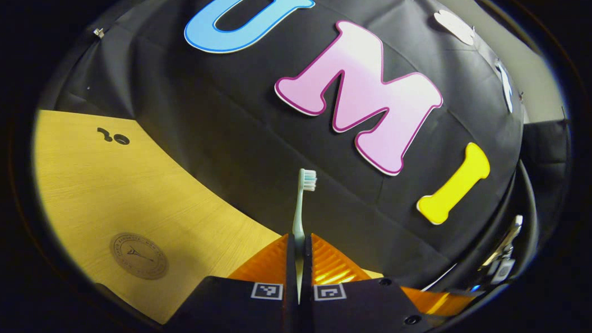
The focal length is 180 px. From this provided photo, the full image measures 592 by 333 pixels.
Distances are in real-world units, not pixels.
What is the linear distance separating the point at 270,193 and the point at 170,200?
0.787 ft

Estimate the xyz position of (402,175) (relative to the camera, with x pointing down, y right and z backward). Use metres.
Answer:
(0.030, 0.266, -0.394)

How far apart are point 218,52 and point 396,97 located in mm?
430

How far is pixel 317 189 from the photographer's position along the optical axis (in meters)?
0.408

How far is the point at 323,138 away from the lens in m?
0.370

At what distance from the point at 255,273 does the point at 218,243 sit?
28.6cm

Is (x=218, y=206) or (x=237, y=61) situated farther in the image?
(x=218, y=206)

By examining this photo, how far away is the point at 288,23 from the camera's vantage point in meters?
0.287

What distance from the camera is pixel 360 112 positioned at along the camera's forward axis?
0.348m

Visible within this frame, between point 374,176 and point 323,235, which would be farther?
point 323,235

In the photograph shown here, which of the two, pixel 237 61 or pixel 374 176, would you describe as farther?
pixel 374 176

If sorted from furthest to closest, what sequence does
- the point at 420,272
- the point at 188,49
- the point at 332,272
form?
the point at 420,272 > the point at 188,49 > the point at 332,272

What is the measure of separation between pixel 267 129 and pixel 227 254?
0.306 m

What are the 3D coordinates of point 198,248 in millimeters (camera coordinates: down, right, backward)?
(174, -179, -262)

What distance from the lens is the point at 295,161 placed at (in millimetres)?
389

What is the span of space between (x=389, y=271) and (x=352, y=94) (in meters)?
0.715

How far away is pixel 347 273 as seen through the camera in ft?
0.269

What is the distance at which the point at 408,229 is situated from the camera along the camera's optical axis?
0.449 meters

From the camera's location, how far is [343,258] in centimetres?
10.0

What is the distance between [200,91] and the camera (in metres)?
0.349

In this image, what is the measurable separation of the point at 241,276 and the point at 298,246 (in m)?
0.057

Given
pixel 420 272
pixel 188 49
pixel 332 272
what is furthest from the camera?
pixel 420 272

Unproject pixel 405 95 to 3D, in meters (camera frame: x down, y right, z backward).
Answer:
(-0.186, 0.256, -0.334)
